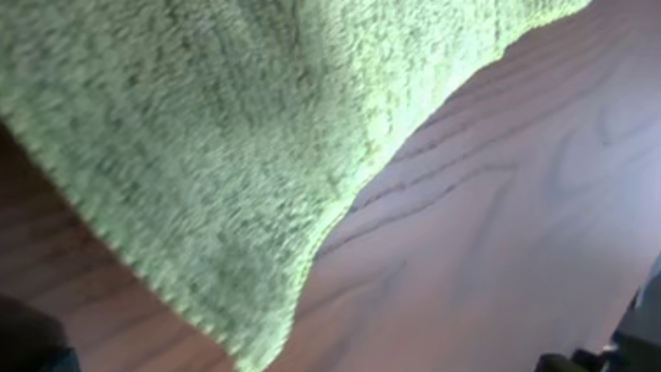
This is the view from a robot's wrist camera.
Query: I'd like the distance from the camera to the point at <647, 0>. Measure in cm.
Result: That's 36.0 cm.
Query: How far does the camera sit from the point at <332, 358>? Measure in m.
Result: Approximately 0.162 m.
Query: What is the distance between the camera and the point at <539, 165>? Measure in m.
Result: That's 0.266 m.
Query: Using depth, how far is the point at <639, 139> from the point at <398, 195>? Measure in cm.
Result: Approximately 34.1 cm.
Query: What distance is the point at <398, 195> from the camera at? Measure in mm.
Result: Roughly 170 mm from the viewpoint.
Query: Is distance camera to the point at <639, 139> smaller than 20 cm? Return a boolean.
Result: false
